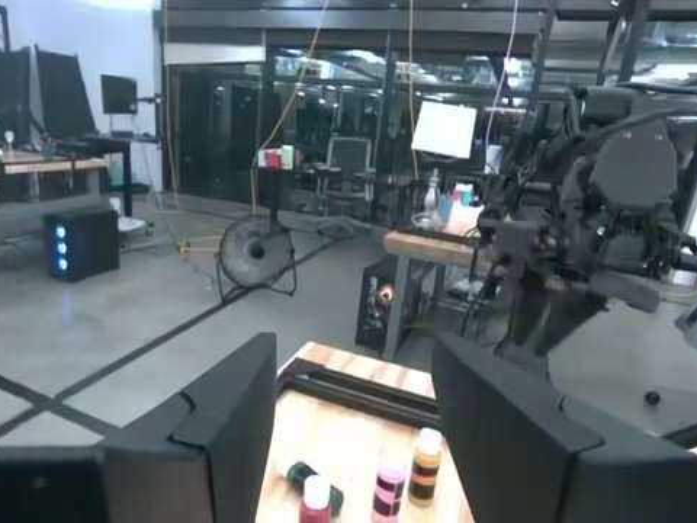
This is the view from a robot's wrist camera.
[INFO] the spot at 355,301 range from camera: 3.59 meters
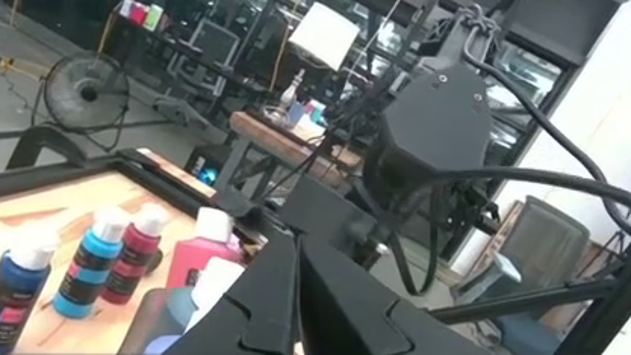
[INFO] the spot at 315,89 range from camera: 2.30 meters
